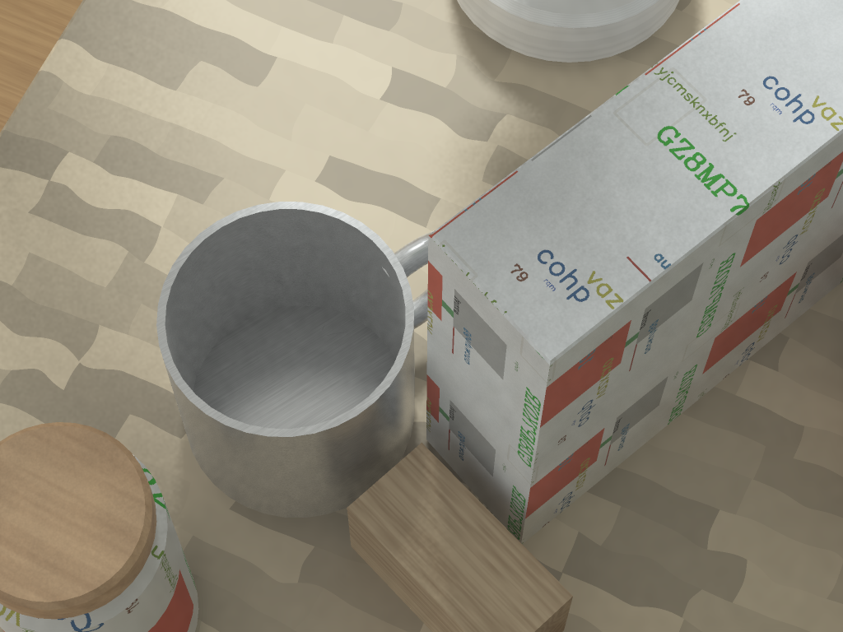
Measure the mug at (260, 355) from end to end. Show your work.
Actual size ≈ 9.2 cm
Edges: (159, 342), (413, 375)
Size in the image = √((413 − 159)² + (375 − 342)²) = 256 px
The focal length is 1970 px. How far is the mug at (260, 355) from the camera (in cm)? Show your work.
Depth = focal length × actual size / size in the image = 1970 × 9.2 / 256 = 70.8 cm
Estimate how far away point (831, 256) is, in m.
0.743
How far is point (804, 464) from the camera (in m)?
0.763
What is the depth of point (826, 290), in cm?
78.5
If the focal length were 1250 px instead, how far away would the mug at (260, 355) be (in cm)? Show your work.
Depth = focal length × actual size / size in the image = 1250 × 9.2 / 256 = 44.9 cm
